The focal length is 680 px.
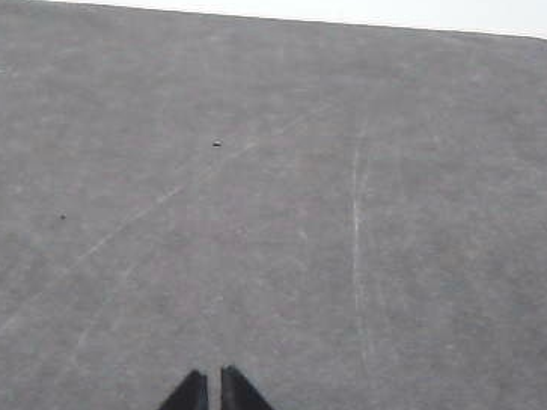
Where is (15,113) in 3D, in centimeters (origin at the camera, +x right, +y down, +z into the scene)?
(-17.5, -6.2, 45.4)

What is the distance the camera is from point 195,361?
281mm

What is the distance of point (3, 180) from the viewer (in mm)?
382

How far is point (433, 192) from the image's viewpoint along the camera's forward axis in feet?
1.420

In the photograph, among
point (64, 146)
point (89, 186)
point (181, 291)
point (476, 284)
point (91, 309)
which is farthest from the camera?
point (64, 146)

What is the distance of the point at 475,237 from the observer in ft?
1.290

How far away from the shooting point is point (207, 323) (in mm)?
303

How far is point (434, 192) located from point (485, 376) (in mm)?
157

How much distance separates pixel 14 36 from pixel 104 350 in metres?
0.395

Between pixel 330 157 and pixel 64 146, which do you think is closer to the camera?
pixel 64 146

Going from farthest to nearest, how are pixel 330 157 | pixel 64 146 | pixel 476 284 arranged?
1. pixel 330 157
2. pixel 64 146
3. pixel 476 284

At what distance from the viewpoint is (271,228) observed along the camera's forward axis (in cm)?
37.6

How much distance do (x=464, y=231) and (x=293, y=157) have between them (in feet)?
0.388

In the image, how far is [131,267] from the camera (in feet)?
1.079

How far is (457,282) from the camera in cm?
35.5

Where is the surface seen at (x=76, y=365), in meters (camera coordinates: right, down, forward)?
(-0.080, 0.065, 0.270)

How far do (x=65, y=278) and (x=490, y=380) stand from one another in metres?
0.195

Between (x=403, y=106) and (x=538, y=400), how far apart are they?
11.83 inches

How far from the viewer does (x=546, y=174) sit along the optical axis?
1.551 ft

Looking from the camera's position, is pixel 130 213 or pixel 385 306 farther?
pixel 130 213

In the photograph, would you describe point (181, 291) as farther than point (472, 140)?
No

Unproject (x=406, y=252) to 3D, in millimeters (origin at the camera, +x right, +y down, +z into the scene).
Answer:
(71, 26, 372)

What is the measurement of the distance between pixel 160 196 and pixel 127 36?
0.899 feet
